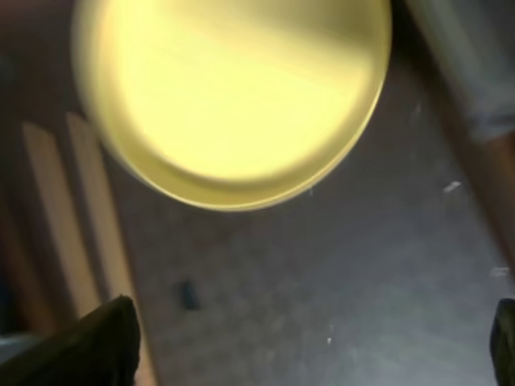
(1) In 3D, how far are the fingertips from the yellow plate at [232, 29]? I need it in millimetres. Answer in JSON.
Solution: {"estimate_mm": 224}
